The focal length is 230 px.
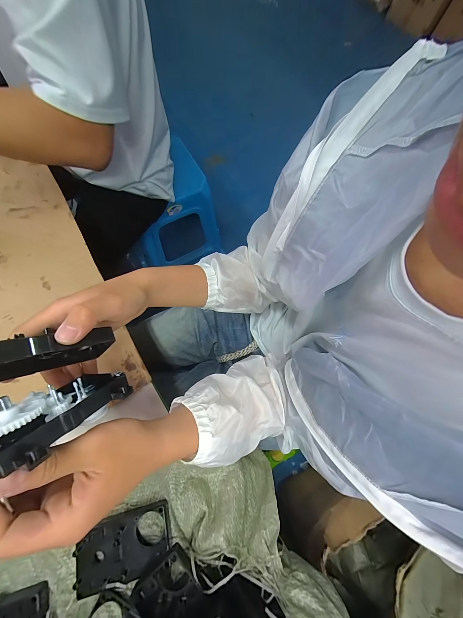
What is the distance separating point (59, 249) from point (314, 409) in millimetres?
444

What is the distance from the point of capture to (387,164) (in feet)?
0.560

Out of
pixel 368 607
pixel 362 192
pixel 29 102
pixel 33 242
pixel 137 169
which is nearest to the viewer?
pixel 362 192

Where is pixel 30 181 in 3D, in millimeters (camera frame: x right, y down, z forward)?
(-364, -230, 417)

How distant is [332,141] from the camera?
7.72 inches

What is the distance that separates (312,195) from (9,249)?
46.4cm

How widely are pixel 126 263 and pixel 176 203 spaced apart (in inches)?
10.89

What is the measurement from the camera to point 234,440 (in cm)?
27.3

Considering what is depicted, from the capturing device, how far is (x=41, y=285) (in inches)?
14.17

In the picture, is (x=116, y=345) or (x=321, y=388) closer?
(x=321, y=388)

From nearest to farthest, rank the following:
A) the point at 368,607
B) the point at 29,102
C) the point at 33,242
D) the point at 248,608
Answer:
the point at 248,608 < the point at 29,102 < the point at 33,242 < the point at 368,607

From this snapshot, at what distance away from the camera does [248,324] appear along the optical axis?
0.472 m

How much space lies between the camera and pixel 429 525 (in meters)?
0.182

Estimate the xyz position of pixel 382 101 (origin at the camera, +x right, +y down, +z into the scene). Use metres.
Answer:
(0.119, -0.163, 0.182)

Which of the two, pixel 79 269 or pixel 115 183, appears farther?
pixel 115 183

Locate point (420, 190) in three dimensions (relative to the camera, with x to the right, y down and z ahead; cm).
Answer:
(12.7, -7.9, 15.5)

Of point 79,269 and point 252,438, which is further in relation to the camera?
point 79,269

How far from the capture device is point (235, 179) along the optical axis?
4.841 ft

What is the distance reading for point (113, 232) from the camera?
71.1 centimetres

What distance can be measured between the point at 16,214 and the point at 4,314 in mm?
181

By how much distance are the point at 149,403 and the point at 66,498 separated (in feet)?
0.512

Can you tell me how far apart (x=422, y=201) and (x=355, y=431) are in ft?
0.645

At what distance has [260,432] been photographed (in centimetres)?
31.5
